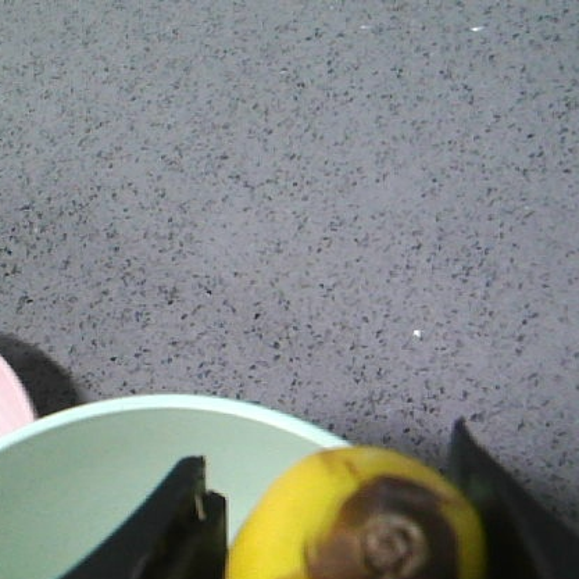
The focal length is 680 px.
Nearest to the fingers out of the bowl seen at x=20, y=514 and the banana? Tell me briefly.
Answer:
The banana is nearer.
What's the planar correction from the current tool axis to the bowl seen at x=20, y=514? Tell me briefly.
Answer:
Go 8.3 cm left and 4.3 cm down.
